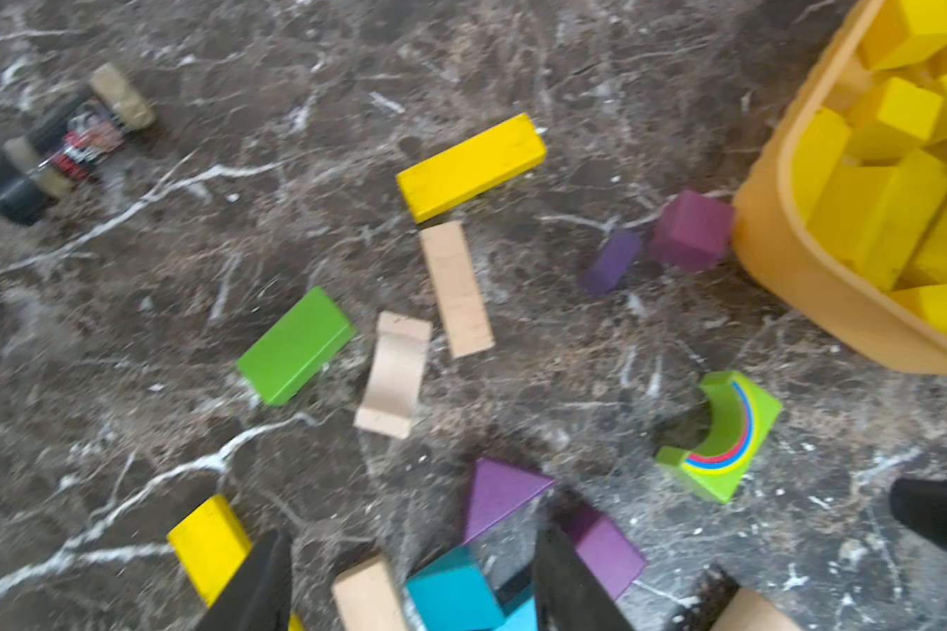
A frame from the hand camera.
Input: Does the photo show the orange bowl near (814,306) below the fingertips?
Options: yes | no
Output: no
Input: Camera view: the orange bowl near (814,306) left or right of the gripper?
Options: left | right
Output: right
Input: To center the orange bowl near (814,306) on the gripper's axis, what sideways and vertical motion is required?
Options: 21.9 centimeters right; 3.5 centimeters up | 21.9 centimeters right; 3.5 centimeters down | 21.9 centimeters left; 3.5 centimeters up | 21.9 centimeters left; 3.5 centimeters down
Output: 21.9 centimeters right; 3.5 centimeters down
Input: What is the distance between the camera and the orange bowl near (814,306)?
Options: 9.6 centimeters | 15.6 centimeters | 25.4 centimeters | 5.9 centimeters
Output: 25.4 centimeters
